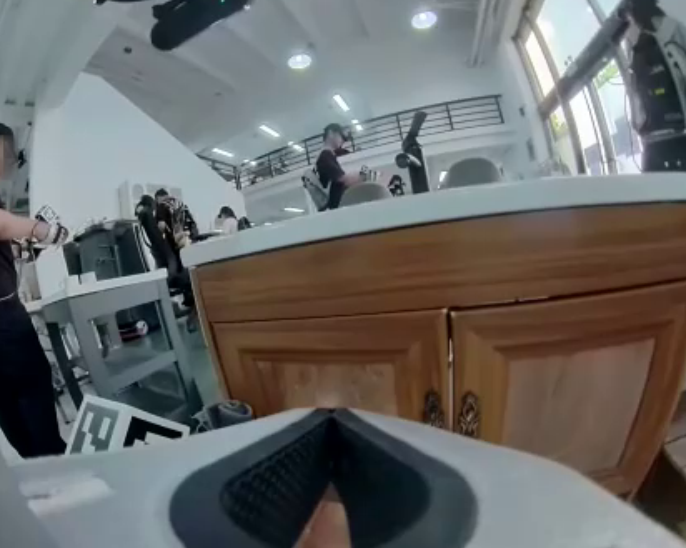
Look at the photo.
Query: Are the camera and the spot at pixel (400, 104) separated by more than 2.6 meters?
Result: Yep
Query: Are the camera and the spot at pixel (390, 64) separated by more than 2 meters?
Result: Yep
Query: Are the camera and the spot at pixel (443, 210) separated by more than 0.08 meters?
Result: Yep
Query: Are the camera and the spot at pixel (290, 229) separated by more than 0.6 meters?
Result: Nope
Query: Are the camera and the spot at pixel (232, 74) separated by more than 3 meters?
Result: Yep
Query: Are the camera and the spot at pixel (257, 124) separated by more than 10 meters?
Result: Nope
